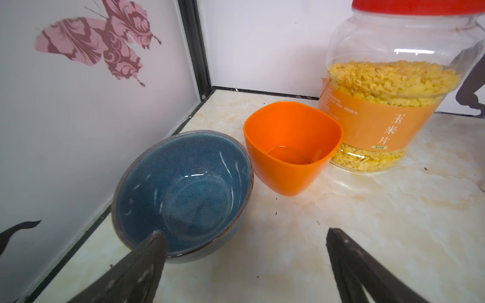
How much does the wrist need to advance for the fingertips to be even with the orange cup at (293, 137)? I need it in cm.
Around 18.9 centimeters forward.

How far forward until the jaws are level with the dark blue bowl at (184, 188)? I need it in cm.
11.6 centimeters along the approach axis.

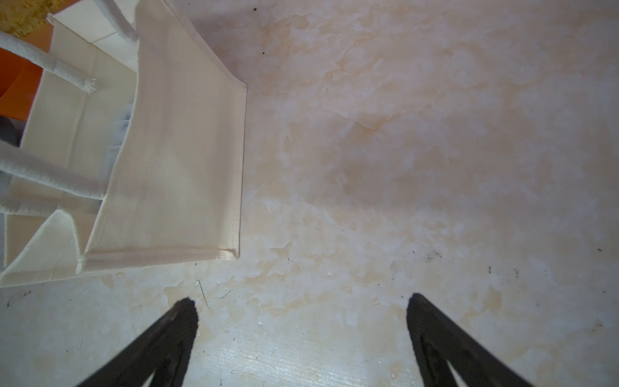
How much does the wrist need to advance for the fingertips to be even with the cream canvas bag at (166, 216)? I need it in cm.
Around 10.0 centimeters forward.

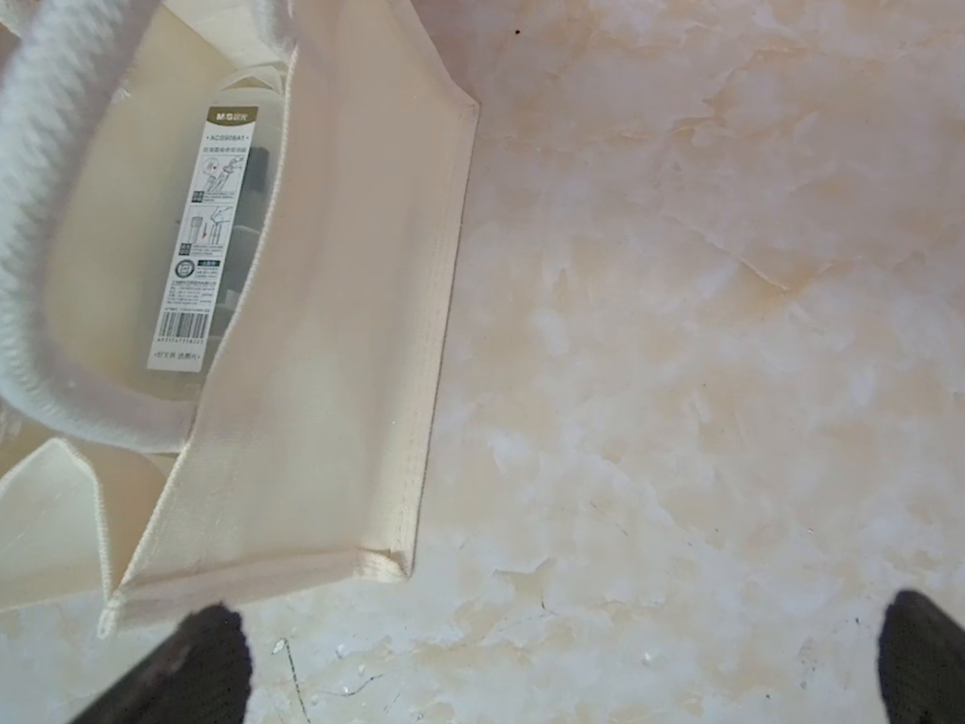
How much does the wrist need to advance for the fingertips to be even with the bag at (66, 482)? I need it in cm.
Around 9.3 centimeters forward.

